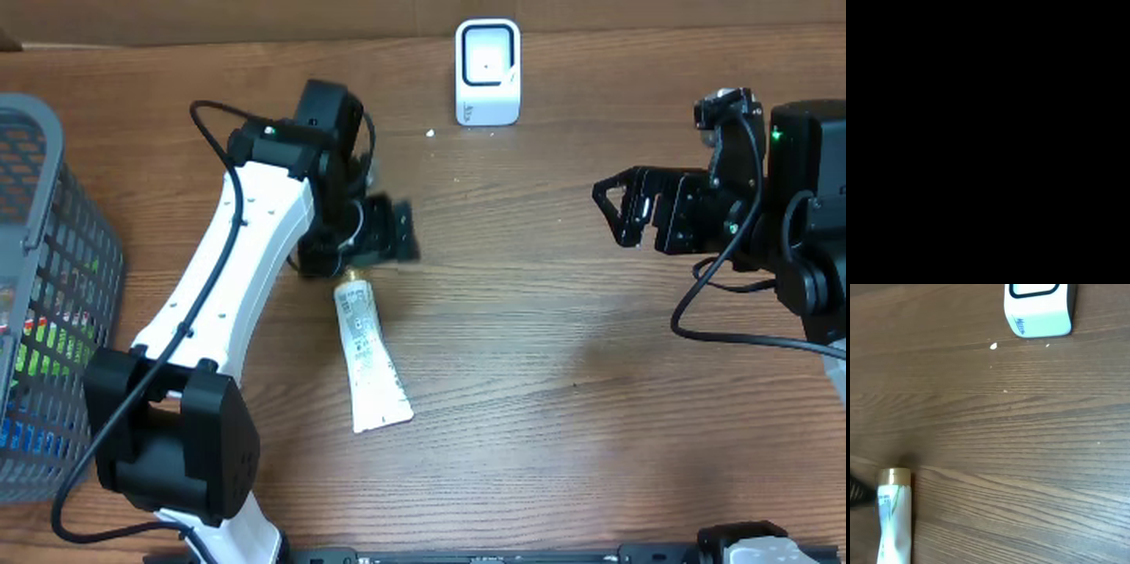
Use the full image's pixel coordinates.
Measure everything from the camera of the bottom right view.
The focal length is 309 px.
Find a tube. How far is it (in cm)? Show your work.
Position in the image: (894, 542)
Edges: (880, 536), (912, 536)
Apparent size = 912 − 880 = 32 px
Real size ≈ 4.3 cm
Distance = focal length × real size / apparent size = 309 × 4.3 / 32 = 41.5 cm
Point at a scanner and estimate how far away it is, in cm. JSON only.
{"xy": [1039, 301], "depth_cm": 40.3}
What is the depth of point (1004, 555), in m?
0.387
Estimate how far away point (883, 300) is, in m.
0.672
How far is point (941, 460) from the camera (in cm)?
47.3
